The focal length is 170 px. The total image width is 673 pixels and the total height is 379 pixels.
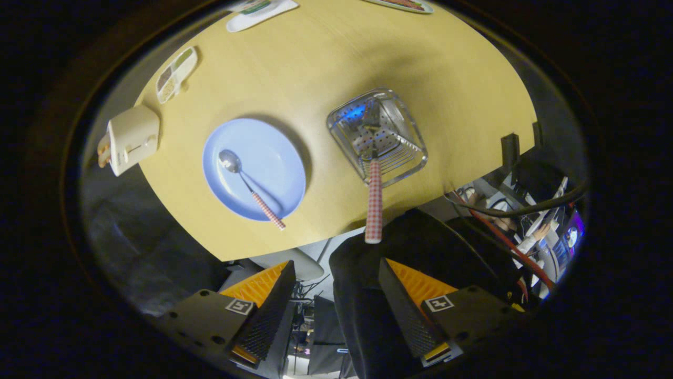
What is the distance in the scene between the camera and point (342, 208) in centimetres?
31.5

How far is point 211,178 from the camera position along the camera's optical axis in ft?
0.861

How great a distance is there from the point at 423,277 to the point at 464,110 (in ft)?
0.942

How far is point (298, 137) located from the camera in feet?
0.797

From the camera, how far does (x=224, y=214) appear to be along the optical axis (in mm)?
344

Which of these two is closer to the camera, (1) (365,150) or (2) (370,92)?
(2) (370,92)

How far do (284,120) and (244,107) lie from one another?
3.16 inches

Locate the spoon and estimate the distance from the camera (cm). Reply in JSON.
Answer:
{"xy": [252, 188], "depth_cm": 29.3}

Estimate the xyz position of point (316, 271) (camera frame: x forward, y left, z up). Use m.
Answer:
(1.312, 0.209, -0.720)

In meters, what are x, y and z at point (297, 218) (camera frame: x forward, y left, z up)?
(0.333, 0.087, -0.050)

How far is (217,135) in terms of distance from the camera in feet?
0.711

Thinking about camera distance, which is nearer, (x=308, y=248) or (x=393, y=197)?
(x=393, y=197)

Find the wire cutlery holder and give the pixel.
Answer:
(376,136)

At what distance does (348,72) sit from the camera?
0.183 metres

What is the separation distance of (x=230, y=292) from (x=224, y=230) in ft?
1.270

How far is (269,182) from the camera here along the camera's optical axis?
0.939 ft

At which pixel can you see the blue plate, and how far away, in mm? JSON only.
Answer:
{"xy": [278, 158], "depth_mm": 259}

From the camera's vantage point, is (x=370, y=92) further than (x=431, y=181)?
No

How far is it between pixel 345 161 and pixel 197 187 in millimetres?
349

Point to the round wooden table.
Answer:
(326,58)

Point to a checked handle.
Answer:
[374, 200]

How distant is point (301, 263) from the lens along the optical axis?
1.173 metres
